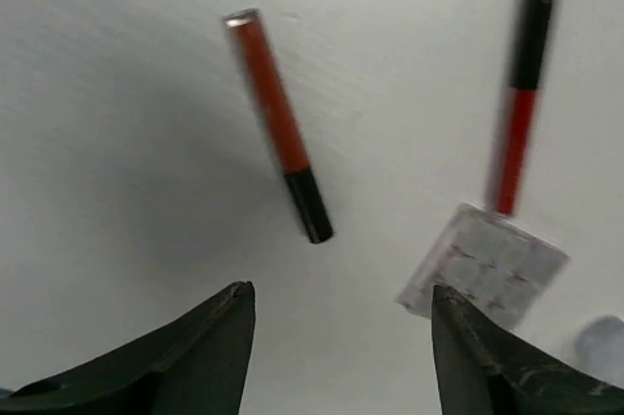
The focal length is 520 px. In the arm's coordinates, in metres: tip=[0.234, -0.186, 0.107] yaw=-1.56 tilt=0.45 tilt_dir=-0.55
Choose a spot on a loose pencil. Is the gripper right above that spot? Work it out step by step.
Loose pencil: at (279, 126)
Spot straight below the gripper: (296, 176)
Offset right in the image ≈ -0.006 m
Offset up in the image ≈ 0.022 m
Image right, in the arm's axes = (cos(yaw), sin(yaw)) = (cos(-1.56), sin(-1.56)) = (0.011, -1.000)
Image up, in the arm's axes = (-sin(yaw), cos(yaw)) = (1.000, 0.011)
Move = offset right × image right + offset up × image up = -0.006 × (0.011, -1.000) + 0.022 × (1.000, 0.011) = (0.022, 0.006) m
Target = tip + move = (0.234, -0.186) + (0.022, 0.006) = (0.256, -0.180) m
Distance to move = √(0.022² + 0.006²) = 0.023 m
Lined up (within 0.02 m)? 0.023 ≥ 0.02, so no
